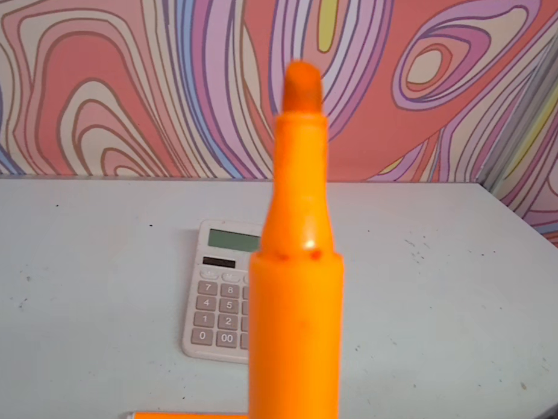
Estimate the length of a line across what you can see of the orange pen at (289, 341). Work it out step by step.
Real span: about 1.5 cm
Edge pixels: (249, 341), (340, 342)
Apparent span = sqrt((340 - 249)^2 + (342 - 341)^2) = 91 px
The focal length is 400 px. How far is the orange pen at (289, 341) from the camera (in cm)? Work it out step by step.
Distance = focal length * real span / apparent span = 400 * 1.5 / 91 = 6.6 cm
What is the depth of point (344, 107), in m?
0.641
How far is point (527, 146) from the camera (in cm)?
79.6
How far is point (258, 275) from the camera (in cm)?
6.5
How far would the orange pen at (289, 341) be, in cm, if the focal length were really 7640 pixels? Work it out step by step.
Distance = focal length * real span / apparent span = 7640 * 1.5 / 91 = 125.9 cm
